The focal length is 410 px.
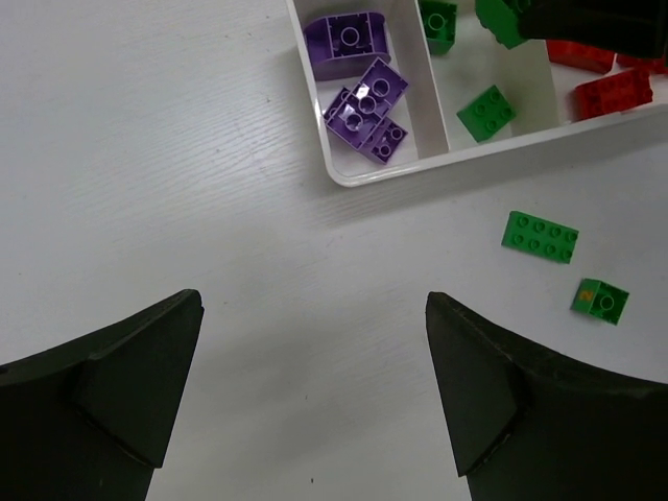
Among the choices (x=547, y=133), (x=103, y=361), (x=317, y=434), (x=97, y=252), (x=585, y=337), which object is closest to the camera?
(x=103, y=361)

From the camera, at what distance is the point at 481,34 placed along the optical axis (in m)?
0.347

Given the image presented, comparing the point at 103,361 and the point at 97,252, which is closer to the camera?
the point at 103,361

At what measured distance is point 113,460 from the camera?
0.299ft

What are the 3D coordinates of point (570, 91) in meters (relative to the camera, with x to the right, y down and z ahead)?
(0.217, -0.145, 0.361)

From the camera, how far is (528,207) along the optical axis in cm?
36.6

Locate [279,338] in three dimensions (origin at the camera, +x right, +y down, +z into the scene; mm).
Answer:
(-40, 71, 348)

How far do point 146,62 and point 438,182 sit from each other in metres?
0.259

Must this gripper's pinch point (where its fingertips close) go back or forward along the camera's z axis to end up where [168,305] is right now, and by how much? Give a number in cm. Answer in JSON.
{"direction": "back", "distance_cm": 2.5}

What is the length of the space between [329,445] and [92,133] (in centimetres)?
32.6

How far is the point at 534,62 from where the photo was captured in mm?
303

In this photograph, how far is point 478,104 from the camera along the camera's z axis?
32.8cm

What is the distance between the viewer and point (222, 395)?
345mm

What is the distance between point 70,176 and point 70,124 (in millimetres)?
41

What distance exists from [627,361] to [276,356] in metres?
0.333

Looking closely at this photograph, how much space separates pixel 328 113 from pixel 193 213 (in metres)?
0.135

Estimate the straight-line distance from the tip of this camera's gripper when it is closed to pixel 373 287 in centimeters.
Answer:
21.0

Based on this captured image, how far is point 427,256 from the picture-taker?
0.358m

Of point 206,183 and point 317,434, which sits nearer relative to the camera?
point 206,183

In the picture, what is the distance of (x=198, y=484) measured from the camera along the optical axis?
347 millimetres

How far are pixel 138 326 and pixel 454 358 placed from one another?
3.41 inches

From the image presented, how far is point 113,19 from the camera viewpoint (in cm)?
31.8

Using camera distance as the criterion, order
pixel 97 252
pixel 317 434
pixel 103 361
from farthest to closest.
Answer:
pixel 317 434 > pixel 97 252 > pixel 103 361

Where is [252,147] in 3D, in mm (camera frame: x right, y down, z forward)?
(-61, -88, 336)

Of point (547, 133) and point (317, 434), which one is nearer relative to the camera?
point (547, 133)

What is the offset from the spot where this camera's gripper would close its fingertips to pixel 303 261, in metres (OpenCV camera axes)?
(-0.014, -0.011, 0.196)

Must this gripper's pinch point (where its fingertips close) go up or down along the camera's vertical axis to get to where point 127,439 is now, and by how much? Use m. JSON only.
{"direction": "down", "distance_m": 0.028}
